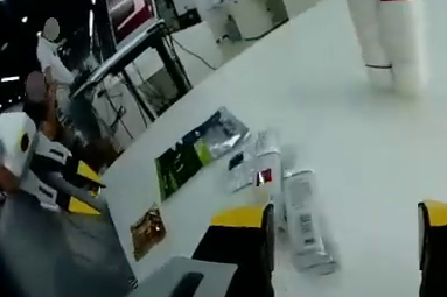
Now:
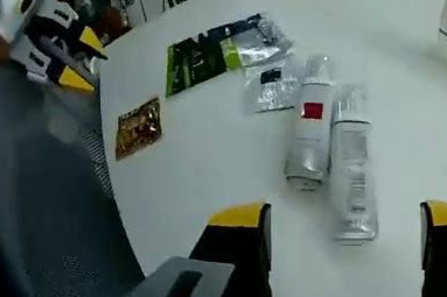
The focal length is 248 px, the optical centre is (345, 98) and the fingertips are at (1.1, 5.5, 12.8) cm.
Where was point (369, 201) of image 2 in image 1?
[319, 233]
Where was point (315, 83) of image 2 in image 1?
[265, 154]
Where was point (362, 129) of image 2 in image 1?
[305, 178]
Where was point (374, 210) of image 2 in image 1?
[325, 238]
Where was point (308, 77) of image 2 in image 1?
[260, 151]
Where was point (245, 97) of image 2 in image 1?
[220, 183]
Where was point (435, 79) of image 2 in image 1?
[378, 108]
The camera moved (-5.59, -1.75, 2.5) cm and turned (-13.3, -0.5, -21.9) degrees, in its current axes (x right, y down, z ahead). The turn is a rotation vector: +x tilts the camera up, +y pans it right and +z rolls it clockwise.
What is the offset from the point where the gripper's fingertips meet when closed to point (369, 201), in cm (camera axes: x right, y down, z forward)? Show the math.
Match in image 1: (319, 233)
Lens distortion: too large to triangulate
Depth by eye ≈ 13.6 cm
Right of the camera ≈ 1.4 cm
Down from the camera ≈ 6.1 cm
Offset = (right, down, depth) − fingertips = (1.4, 6.1, 13.6) − (1.1, 5.5, 12.8) = (0.3, 0.6, 0.8) cm
Is that point where the fingertips would close? maybe
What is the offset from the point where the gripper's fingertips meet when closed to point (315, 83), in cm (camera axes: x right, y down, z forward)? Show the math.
Match in image 1: (265, 154)
Lens distortion: too large to triangulate
Depth by eye ≈ 20.3 cm
Right of the camera = (x − centre x) × depth / focal length = (315 − 345) × 20.3 / 248 = -2.5 cm
Down from the camera = (y − centre y) × depth / focal length = (83 − 98) × 20.3 / 248 = -1.2 cm
Offset = (right, down, depth) − fingertips = (-2.5, -1.2, 20.3) − (1.1, 5.5, 12.8) = (-3.6, -6.7, 7.5) cm
Is that point where the fingertips would close? no
